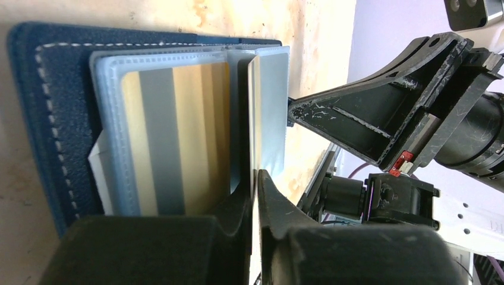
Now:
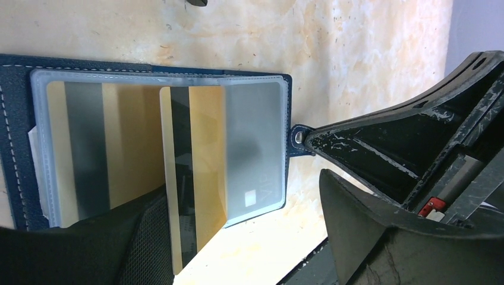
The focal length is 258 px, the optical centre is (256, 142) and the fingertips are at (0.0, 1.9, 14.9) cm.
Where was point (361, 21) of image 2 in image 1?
[319, 11]
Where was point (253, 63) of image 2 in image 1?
[262, 33]
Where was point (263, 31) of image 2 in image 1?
[269, 3]
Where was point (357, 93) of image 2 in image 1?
[313, 78]
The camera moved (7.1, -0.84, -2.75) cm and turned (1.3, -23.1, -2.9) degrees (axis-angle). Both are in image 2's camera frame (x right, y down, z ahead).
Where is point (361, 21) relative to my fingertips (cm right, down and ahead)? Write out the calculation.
In image 1: (319, 11)
Lens distortion: small
Corrected for the turn = (319, 11) rotated by (-1.3, 23.1, 2.9) degrees = (456, -2)
Parallax in x = 456 - 361 = 95 px
Pixels from centre = 456 - 256 = 200 px
Depth = (focal length · move right - pixels from centre · move ahead) / parallax = (258 · 7.1 - 200 · (-2.75)) / 95 = (1831.8 - (-550)) / 95 = 2381.8 / 95 = 25.1 cm
Right of the camera ≈ 10.4 cm
Down from the camera ≈ -11.9 cm
From the fingertips = (right, down, depth) - fingertips = (10.4, -11.9, 25.1) - (0.0, 1.9, 14.9) = (10.4, -13.8, 10.2) cm
Would the fingertips close on that exact spot? no
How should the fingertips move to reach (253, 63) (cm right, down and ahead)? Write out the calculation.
In image 1: (262, 33)
Lens distortion: small
Corrected for the turn = (262, 33) rotated by (-1.3, 23.1, 2.9) degrees = (379, 32)
Parallax in x = 379 - 253 = 126 px
Pixels from centre = 379 - 256 = 123 px
Depth = (focal length · move right - pixels from centre · move ahead) / parallax = (258 · 7.1 - 123 · (-2.75)) / 126 = (1831.8 - (-338.25)) / 126 = 2170.05 / 126 = 17.2 cm
Right of the camera = (x - centre x) · depth / focal length = (253 - 256) · 17.2 / 258 = -0.2 cm
Down from the camera = (y - centre y) · depth / focal length = (63 - 142) · 17.2 / 258 = -5.3 cm
From the fingertips = (right, down, depth) - fingertips = (-0.2, -5.3, 17.2) - (0.0, 1.9, 14.9) = (-0.2, -7.2, 2.3) cm
Would the fingertips close on that exact spot? no
